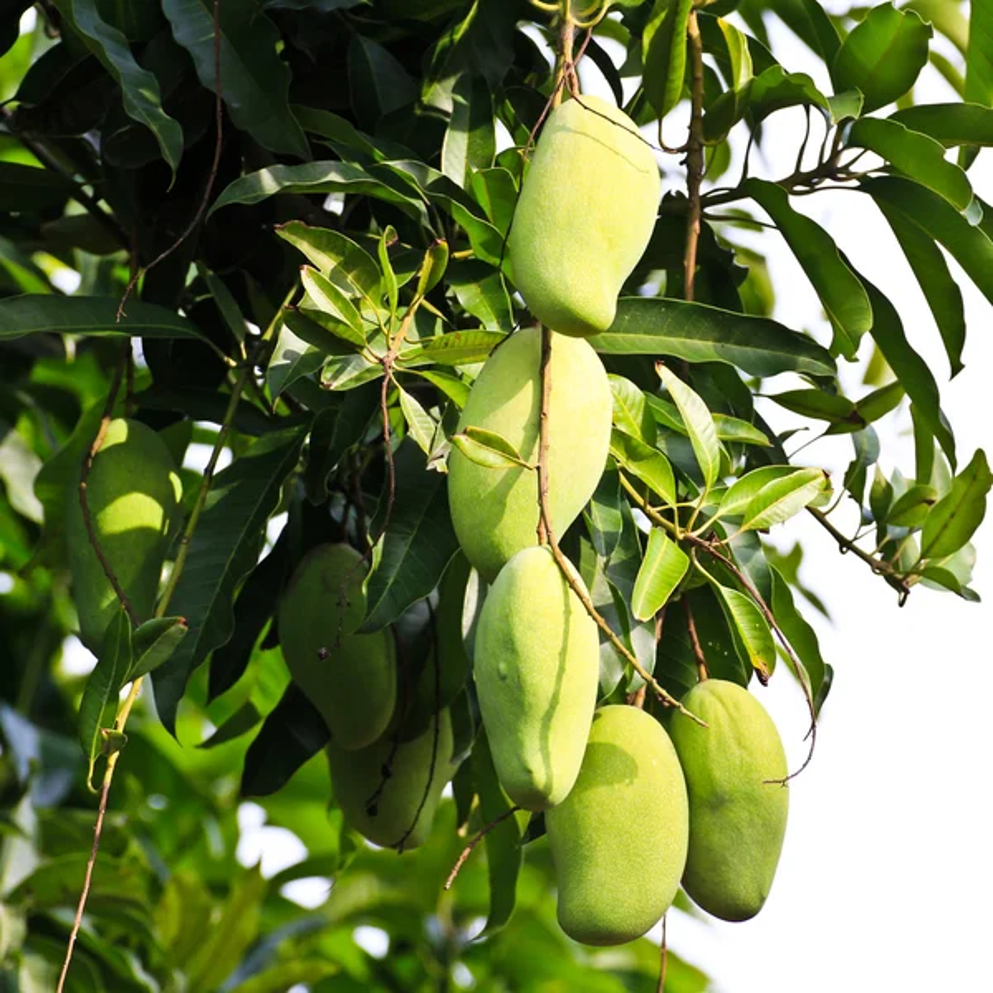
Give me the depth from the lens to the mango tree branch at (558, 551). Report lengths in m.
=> 1.12m
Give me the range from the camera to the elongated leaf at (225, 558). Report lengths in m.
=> 1.45m
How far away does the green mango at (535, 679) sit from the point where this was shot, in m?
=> 1.10m
